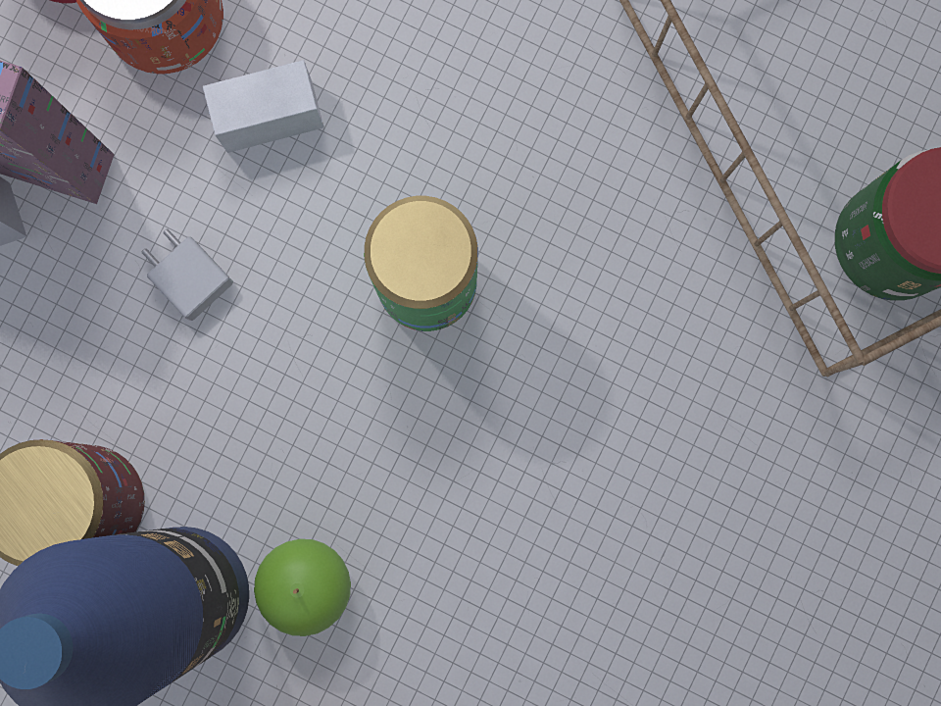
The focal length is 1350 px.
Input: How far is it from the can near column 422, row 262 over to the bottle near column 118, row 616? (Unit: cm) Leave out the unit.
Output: 26.9
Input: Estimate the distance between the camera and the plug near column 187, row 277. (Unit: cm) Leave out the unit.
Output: 87.7
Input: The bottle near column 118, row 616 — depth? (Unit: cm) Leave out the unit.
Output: 61.8
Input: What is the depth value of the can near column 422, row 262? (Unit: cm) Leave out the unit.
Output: 77.6
